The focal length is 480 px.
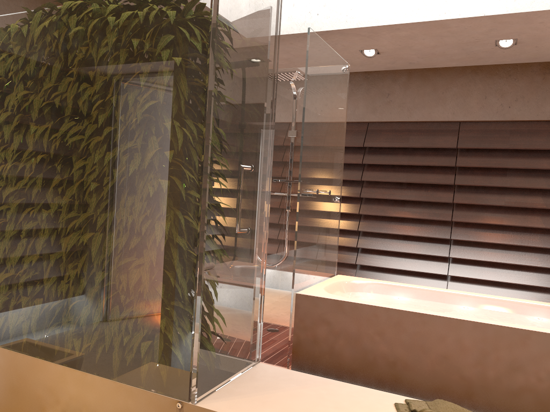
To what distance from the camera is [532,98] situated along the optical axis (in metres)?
4.68

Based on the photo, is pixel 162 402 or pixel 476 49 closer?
pixel 162 402

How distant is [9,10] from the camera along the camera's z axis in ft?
4.78

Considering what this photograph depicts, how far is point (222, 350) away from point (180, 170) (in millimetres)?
490

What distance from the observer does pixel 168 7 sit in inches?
47.3

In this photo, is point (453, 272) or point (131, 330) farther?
point (453, 272)

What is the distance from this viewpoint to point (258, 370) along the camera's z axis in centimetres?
142

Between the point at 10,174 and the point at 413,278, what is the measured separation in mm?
4441

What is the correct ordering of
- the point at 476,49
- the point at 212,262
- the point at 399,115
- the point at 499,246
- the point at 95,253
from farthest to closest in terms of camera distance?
1. the point at 399,115
2. the point at 499,246
3. the point at 476,49
4. the point at 95,253
5. the point at 212,262

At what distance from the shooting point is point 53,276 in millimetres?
1379

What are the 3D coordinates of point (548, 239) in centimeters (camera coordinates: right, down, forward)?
(264, 32, 460)

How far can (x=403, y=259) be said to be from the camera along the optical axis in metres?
5.19

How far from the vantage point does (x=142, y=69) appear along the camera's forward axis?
124 cm

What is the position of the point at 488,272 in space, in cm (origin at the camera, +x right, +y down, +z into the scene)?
(216, 68, 482)

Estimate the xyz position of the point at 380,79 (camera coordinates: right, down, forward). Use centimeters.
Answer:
(117, -142, 532)

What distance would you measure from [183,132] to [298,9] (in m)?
3.25

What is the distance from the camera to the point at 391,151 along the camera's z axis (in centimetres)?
527

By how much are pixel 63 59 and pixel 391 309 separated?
220 cm

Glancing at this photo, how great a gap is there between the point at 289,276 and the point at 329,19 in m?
2.16

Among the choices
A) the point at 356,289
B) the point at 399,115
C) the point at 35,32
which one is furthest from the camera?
the point at 399,115

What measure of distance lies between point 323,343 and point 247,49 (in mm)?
2173

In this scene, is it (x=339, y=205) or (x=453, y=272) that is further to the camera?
(x=453, y=272)

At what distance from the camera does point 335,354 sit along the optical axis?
2956 millimetres
